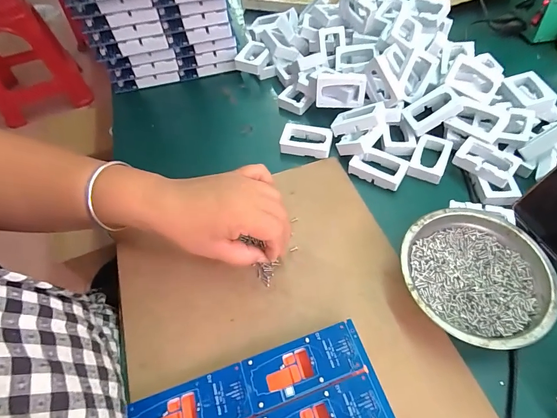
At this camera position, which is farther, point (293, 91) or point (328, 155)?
point (293, 91)

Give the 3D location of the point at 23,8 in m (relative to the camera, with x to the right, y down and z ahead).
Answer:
(-1.055, -0.831, 1.489)

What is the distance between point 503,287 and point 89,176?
14.48 inches

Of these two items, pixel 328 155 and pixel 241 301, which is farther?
pixel 328 155

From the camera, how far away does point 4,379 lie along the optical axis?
0.578ft

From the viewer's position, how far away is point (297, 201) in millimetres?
379

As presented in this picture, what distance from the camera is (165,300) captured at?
32.5cm

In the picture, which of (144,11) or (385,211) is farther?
(144,11)

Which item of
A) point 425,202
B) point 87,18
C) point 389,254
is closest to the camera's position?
point 389,254

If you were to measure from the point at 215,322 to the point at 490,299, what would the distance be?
0.795 ft

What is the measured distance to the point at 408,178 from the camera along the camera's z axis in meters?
0.387

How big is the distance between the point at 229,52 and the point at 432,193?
0.354 m

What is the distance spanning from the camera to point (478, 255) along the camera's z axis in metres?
0.309

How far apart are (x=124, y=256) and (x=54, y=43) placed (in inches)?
69.43

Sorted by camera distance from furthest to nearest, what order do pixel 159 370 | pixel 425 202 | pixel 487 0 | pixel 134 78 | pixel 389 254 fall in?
1. pixel 487 0
2. pixel 134 78
3. pixel 425 202
4. pixel 389 254
5. pixel 159 370

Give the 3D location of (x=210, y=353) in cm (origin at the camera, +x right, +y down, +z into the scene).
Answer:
(-5.6, 12.2, 29.0)

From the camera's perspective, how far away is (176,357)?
290 millimetres

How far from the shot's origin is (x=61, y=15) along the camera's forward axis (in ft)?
6.038

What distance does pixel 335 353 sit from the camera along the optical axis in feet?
0.871

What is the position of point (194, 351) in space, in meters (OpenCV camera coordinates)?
(-0.070, 0.121, 0.292)

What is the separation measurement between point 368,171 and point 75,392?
0.319 meters

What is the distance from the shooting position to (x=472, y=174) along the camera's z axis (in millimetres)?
376

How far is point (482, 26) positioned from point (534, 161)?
32.2cm
